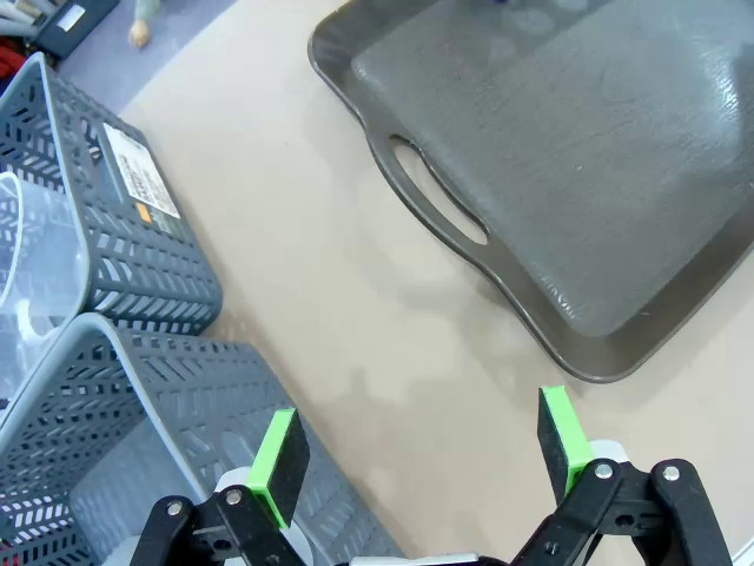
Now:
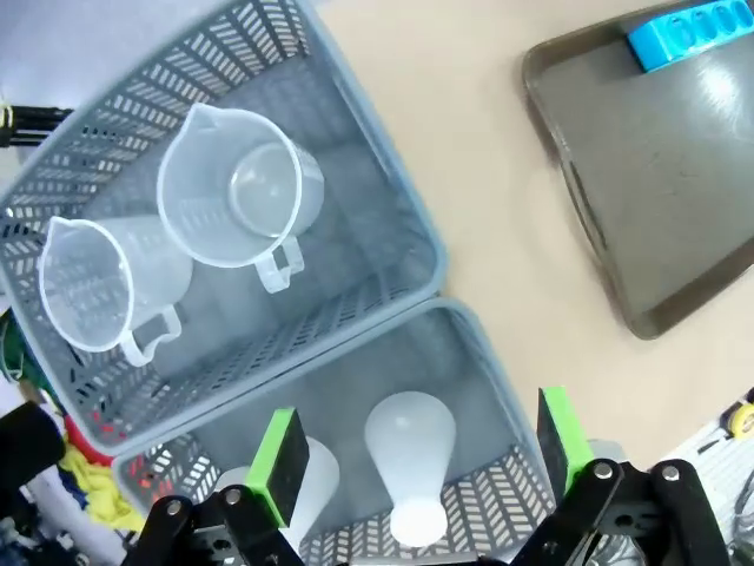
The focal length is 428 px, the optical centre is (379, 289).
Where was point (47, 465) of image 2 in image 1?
out of view
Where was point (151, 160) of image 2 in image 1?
hidden
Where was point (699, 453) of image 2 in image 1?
out of view
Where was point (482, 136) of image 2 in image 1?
[294, 150]
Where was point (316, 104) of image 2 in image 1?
hidden
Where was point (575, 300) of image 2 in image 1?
[471, 345]
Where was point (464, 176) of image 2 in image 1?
[277, 203]
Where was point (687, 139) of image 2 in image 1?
[606, 61]
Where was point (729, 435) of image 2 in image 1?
out of view
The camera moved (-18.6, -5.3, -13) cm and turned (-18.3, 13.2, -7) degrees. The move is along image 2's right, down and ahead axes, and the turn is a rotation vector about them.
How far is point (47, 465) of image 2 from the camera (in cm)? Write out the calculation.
Same point in image 1: out of view, so can't triangulate
Estimated depth ≈ 99.2 cm
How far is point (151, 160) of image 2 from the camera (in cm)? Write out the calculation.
Same point in image 1: hidden, so can't triangulate
Estimated depth ≈ 34.4 cm
